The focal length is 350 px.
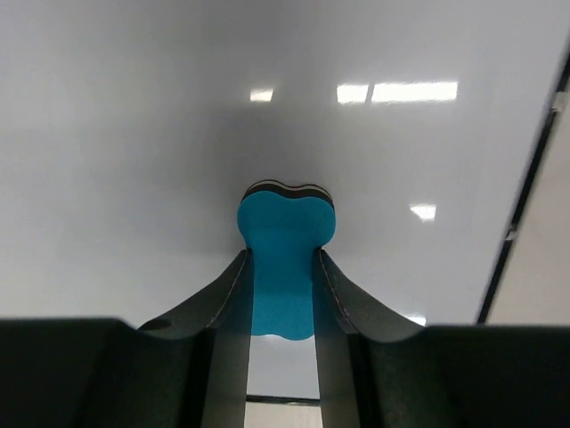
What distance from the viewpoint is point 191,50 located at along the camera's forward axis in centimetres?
13.4

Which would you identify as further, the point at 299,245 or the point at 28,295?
the point at 28,295

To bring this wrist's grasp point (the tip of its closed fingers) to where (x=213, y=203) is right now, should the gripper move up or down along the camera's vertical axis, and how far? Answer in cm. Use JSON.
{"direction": "up", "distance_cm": 2.4}

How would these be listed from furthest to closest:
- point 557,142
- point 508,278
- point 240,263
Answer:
1. point 508,278
2. point 557,142
3. point 240,263

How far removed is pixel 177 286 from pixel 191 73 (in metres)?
0.10

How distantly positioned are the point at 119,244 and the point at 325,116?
0.11 meters

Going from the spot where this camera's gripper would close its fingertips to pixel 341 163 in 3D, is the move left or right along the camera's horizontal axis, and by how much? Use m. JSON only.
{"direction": "right", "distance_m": 0.025}

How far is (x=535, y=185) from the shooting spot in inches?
5.99

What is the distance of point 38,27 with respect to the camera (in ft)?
0.43

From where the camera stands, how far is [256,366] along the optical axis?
195 mm

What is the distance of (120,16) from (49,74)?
39mm

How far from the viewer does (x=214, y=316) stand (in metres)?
0.08

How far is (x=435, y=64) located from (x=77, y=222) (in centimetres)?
17.1

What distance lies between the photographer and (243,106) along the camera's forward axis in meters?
0.14

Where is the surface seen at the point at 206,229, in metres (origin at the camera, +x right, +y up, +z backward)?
(-0.037, -0.005, -0.163)

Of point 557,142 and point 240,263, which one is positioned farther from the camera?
point 557,142

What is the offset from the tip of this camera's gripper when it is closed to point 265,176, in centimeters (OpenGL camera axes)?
(-0.7, 3.6, -0.3)

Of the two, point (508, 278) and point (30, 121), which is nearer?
point (30, 121)

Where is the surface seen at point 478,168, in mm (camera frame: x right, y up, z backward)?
(83, 22, -149)

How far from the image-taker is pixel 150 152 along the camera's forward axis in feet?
0.49

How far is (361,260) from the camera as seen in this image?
168mm

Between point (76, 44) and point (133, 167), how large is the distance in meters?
0.05

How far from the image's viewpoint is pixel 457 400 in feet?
0.10

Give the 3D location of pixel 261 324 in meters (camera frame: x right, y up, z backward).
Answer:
(-0.011, -0.048, -0.158)

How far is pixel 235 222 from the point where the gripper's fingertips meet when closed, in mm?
30

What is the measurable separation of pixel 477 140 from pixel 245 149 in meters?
0.10

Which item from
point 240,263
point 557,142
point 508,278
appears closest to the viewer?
point 240,263
